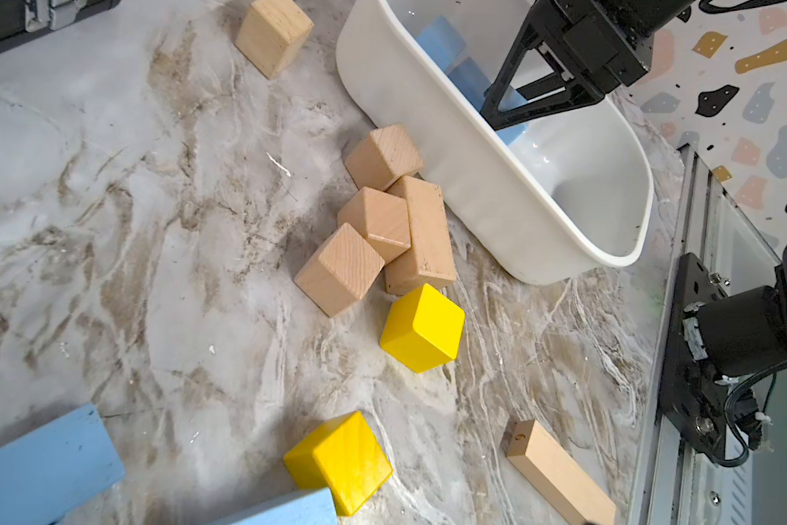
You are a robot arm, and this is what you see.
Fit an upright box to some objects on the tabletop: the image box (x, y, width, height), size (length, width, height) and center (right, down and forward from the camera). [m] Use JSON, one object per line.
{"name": "natural wooden block", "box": [295, 224, 89, 93], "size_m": [0.030, 0.029, 0.030], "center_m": [-0.030, 0.006, 0.249]}
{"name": "yellow cube", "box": [380, 284, 86, 89], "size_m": [0.034, 0.030, 0.031], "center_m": [0.013, 0.036, 0.267]}

